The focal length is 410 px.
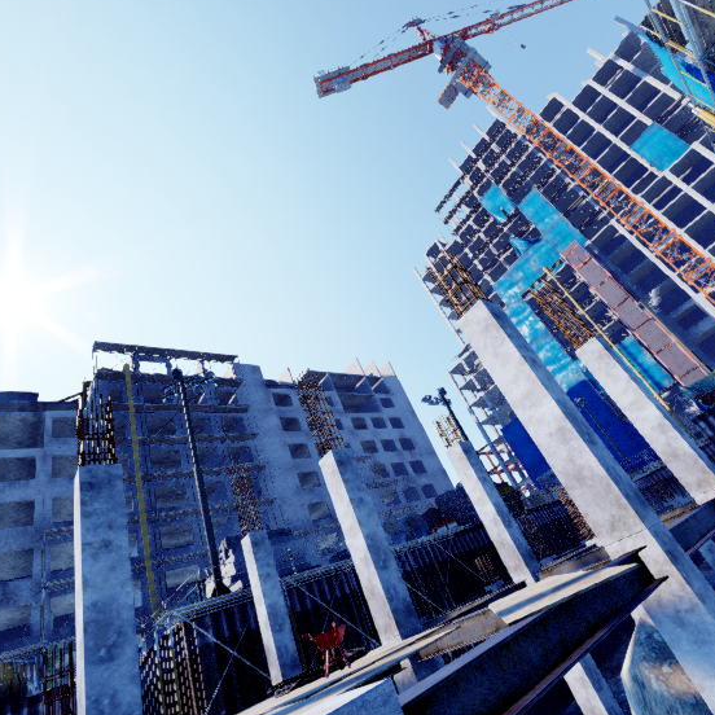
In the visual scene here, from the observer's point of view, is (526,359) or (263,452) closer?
(526,359)

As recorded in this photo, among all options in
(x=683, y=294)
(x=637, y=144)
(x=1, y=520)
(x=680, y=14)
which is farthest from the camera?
(x=637, y=144)

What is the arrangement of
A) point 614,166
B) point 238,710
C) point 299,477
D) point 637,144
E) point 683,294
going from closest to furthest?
point 238,710
point 299,477
point 683,294
point 637,144
point 614,166

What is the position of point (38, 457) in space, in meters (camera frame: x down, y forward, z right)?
(8.84, 36.02, -27.79)

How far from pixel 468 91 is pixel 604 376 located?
79.7 m

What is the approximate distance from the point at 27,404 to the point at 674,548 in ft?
175

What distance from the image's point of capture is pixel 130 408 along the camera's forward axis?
41.1m

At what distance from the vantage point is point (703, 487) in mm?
8337

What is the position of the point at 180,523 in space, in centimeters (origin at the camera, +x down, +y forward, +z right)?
(1589, 3882, -1676)

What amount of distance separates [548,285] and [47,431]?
43.5 meters

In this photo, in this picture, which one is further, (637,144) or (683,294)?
(637,144)

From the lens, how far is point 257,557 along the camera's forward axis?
12.2 meters

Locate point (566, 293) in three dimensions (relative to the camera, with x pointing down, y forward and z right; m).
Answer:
(-9.46, 62.54, 31.51)

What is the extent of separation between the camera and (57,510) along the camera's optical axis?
37.6 m

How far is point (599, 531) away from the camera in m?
5.30

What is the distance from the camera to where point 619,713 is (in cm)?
934

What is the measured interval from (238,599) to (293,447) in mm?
39987

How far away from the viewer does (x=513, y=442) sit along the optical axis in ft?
220

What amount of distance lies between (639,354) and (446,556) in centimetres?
4752

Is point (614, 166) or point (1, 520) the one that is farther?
point (614, 166)

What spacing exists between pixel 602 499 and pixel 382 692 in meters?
4.52

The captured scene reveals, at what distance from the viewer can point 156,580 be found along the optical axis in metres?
34.6

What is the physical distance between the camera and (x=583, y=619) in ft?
11.9
